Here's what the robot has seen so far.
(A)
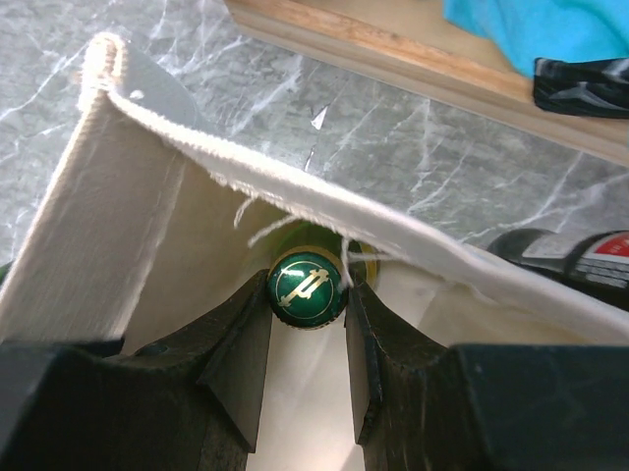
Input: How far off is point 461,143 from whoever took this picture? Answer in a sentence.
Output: I'd estimate 31.6 centimeters.
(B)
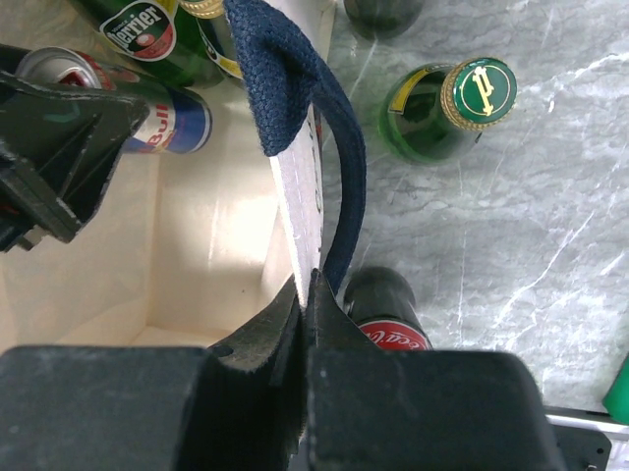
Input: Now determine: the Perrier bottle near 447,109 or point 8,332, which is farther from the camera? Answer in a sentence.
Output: Point 8,332 is further.
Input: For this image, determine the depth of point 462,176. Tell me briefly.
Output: 33.7 centimeters or so.
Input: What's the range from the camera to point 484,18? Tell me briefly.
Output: Roughly 31.0 centimeters.
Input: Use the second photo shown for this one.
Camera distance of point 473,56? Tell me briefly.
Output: About 31.7 centimeters from the camera.
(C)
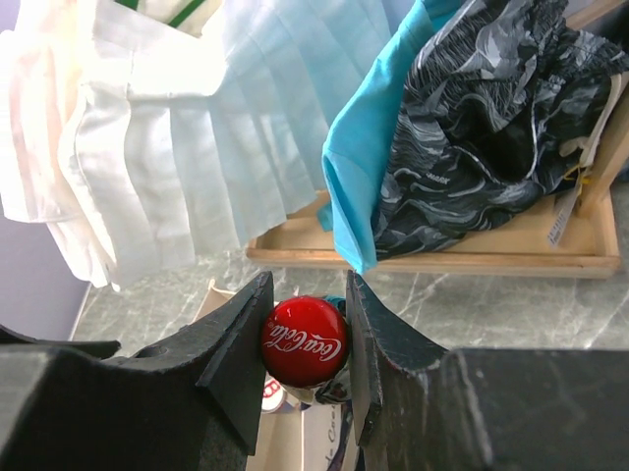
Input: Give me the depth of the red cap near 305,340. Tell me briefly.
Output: 11.6 centimeters or so.
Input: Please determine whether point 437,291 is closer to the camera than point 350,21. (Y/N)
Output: N.
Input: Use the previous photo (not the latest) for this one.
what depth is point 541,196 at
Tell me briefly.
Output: Depth: 33.4 centimeters.
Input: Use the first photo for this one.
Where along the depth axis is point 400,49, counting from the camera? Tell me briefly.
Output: Roughly 26.5 centimeters.
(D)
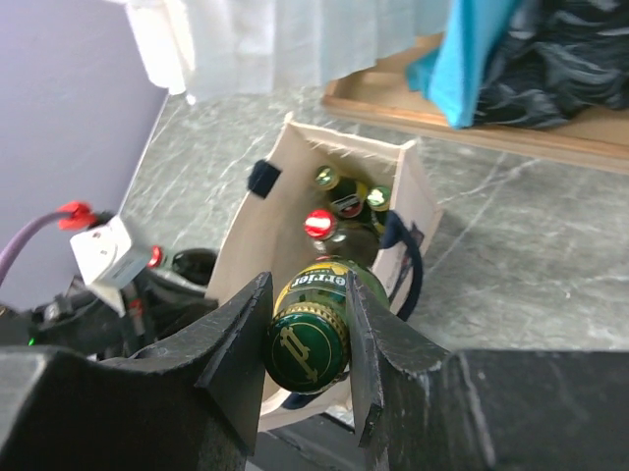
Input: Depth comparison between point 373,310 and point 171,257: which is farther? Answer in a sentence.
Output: That would be point 171,257.
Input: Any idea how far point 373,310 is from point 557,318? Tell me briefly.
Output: 50.6 centimeters
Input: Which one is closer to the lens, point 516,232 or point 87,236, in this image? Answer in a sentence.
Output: Point 87,236 is the nearer one.
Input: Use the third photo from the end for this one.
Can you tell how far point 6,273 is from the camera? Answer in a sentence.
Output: Point 6,273 sits about 23.0 centimeters away.
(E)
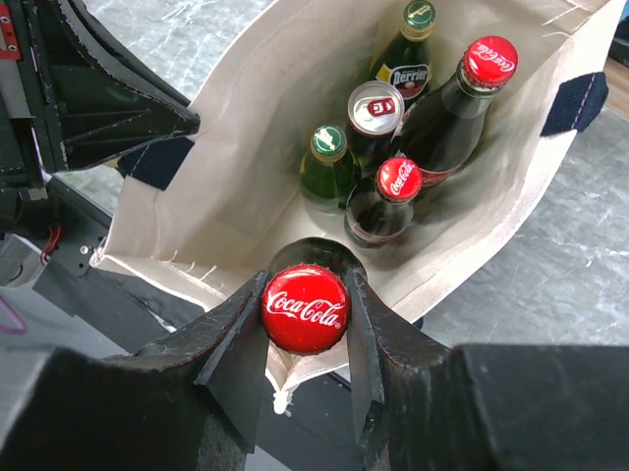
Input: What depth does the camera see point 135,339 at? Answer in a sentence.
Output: That's 46.7 centimeters.
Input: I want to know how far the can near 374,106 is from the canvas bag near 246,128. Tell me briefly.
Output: Best guess: 12.9 centimeters.
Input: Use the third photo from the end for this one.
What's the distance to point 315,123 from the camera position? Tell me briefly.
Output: Maybe 52.1 centimeters.
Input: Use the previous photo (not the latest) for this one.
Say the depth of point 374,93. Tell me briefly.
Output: Around 67.0 centimeters.
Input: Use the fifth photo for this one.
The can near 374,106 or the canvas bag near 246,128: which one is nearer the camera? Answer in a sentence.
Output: That's the canvas bag.
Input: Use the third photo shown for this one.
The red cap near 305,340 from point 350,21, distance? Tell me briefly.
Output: Approximately 45.0 centimeters.
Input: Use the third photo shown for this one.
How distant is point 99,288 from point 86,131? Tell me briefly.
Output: Straight line: 58.5 centimeters.
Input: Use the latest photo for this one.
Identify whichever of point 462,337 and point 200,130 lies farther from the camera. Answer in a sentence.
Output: The farther one is point 462,337.
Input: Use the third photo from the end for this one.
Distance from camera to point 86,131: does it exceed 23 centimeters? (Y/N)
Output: Y.
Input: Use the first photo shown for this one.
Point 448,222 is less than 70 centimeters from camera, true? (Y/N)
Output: Y.
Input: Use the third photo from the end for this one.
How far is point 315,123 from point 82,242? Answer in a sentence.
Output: The distance is about 32.7 centimeters.
